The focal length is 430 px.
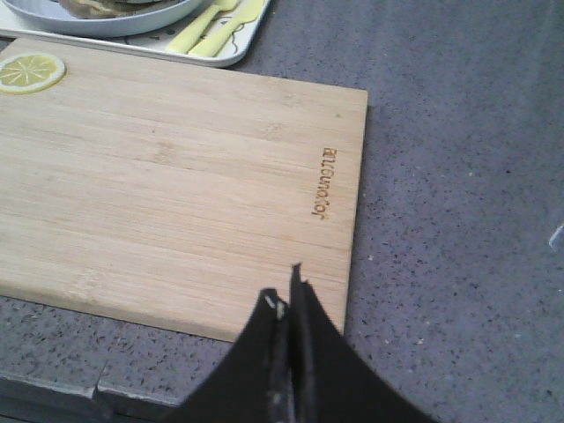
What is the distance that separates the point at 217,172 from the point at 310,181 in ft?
0.218

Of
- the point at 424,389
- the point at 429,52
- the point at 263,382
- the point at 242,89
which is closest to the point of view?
the point at 263,382

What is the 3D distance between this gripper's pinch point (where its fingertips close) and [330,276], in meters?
0.141

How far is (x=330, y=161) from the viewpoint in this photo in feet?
1.053

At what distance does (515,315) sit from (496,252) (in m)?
0.046

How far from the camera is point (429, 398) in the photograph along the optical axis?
0.228 metres

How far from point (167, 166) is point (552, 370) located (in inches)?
10.53

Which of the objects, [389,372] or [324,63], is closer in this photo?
[389,372]

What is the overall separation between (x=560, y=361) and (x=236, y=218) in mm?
204

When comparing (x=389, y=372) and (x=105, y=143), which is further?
(x=105, y=143)

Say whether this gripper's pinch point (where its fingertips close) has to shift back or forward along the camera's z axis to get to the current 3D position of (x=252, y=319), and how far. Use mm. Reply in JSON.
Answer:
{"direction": "back", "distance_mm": 23}

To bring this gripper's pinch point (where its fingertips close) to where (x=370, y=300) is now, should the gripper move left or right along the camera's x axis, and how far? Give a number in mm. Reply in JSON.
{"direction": "right", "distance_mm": 53}

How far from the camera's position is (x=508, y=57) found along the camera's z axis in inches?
18.69

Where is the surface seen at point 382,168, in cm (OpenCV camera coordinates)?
(8.2, -2.6, 34.4)

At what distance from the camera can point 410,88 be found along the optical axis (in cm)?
42.4

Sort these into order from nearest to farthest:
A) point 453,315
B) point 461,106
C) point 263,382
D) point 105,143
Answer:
1. point 263,382
2. point 453,315
3. point 105,143
4. point 461,106

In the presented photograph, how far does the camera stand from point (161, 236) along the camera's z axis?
0.878 ft

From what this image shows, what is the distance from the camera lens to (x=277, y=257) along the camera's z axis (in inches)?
10.28

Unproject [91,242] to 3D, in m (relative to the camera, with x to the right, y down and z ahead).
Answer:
(-0.113, 0.025, 0.262)

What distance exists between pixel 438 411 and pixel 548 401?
6.1 centimetres

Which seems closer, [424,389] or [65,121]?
[424,389]

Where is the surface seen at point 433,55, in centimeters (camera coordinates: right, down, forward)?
(16.5, -15.6, 46.9)

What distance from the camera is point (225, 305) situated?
9.41 inches

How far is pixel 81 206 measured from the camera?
0.280m

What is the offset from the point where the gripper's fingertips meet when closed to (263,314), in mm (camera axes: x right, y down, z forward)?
(-6, -7, -20)

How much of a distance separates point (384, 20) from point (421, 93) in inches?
5.91

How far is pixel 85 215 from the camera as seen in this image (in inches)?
10.85
